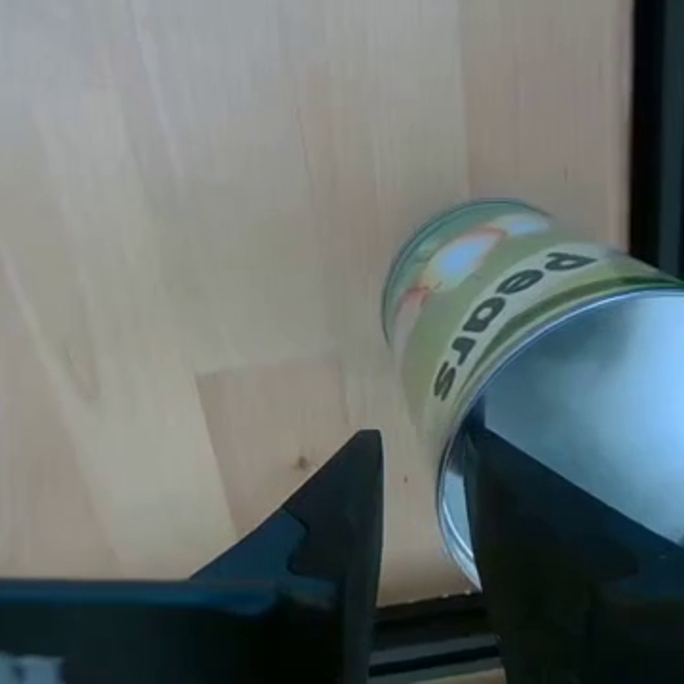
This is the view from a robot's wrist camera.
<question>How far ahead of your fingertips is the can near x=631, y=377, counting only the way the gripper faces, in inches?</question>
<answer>0.4</answer>
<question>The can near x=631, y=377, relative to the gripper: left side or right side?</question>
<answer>right</answer>
